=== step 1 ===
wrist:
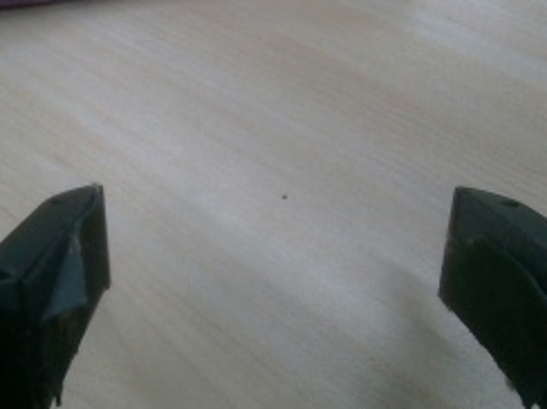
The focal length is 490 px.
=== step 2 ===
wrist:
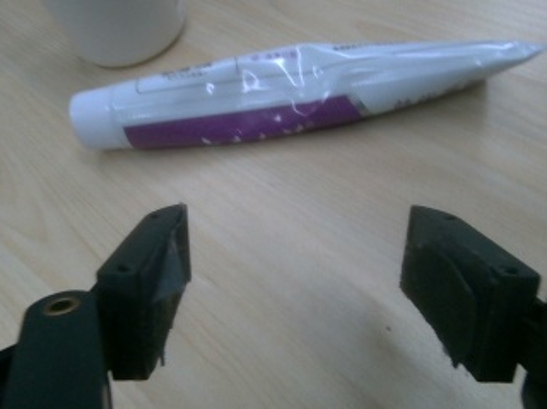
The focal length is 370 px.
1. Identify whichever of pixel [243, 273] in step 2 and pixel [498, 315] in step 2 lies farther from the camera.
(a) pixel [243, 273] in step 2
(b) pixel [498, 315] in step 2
a
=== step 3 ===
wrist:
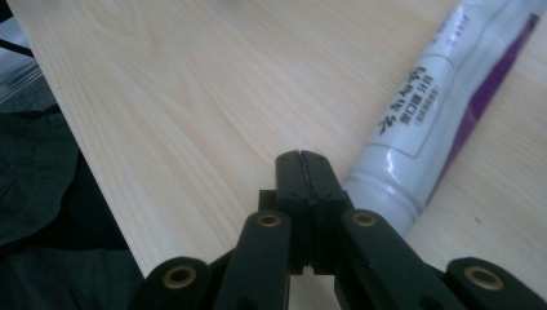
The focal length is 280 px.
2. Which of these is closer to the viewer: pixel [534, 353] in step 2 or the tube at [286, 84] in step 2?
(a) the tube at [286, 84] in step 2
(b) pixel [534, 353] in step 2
b
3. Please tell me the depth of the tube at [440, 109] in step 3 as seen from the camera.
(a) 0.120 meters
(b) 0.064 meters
a
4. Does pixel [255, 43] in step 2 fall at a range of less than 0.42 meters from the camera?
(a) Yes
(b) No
a
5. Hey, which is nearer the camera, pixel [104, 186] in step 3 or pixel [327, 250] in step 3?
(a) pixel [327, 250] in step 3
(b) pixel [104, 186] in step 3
a
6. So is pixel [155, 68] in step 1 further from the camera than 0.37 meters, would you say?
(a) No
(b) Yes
a
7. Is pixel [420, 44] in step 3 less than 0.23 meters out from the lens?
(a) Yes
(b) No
a
